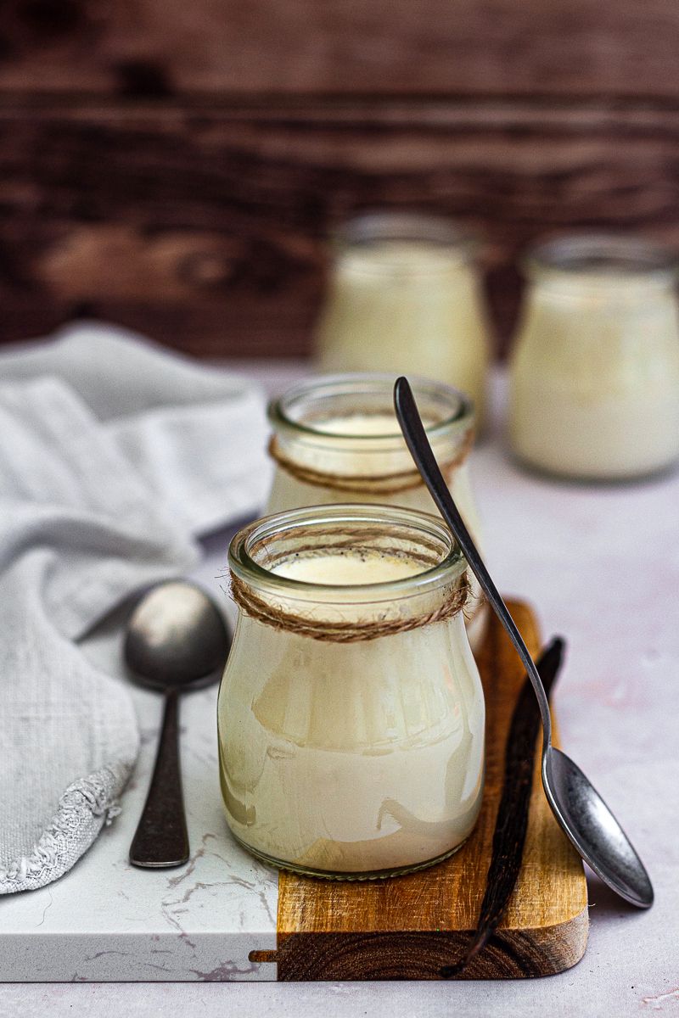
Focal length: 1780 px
Q: I want to know how far the blurred glass jar in background at (372, 453) is from the glass jar at (349, 694). (in cm) Round it. Return JSON.
A: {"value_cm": 12}
Q: I'd like the distance from the camera to the metal spoon at (557, 764). (in cm) Round it. Return JSON.
A: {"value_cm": 47}
Q: The surface at (609, 437) is how far from the camera in cm? Round it. Return JSON.
A: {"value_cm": 73}
Q: how far away is the glass jar at (349, 694) from the camera in this shot
(in cm) Round it. Return JSON.
A: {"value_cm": 44}
